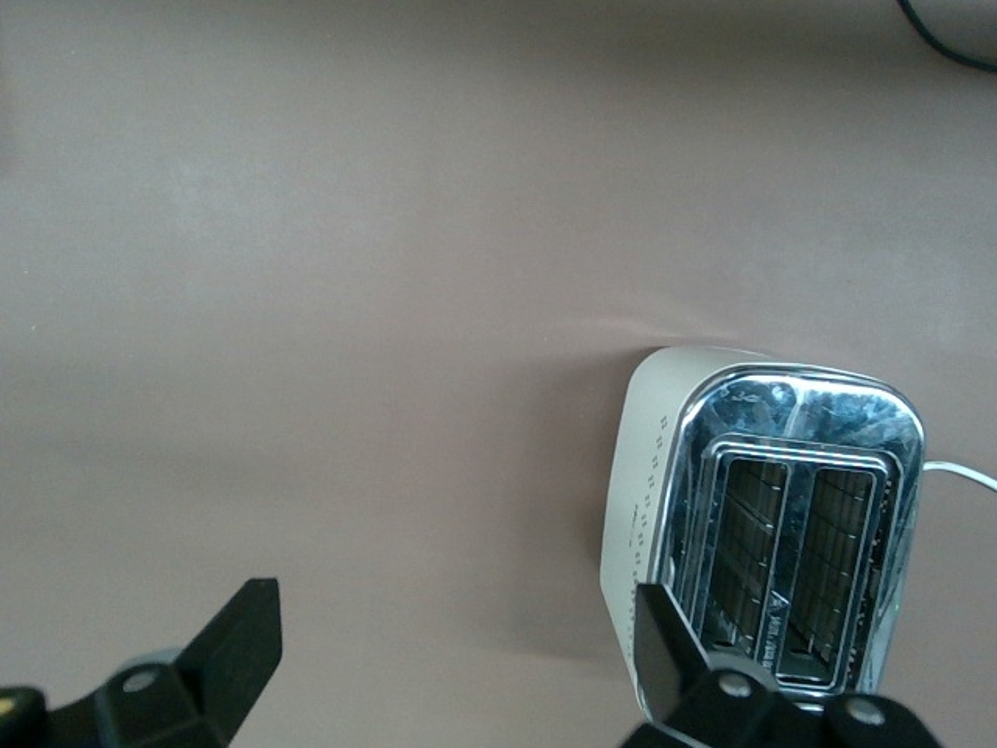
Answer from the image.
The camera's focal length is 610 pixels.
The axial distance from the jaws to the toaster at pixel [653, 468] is 22.3cm.
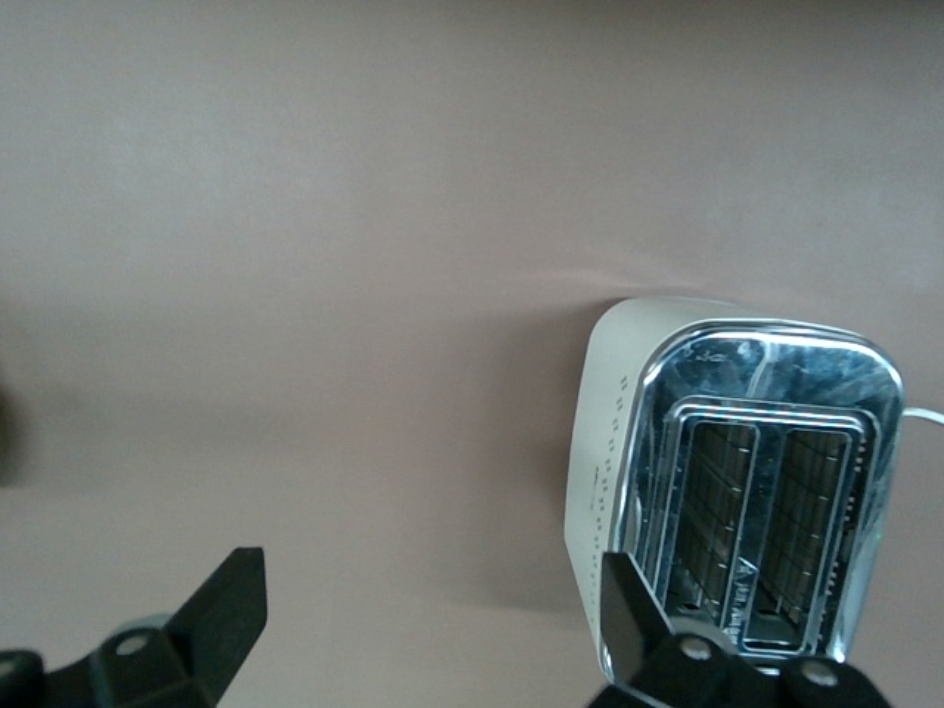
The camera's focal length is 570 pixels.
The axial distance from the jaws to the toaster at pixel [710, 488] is 19.2cm.
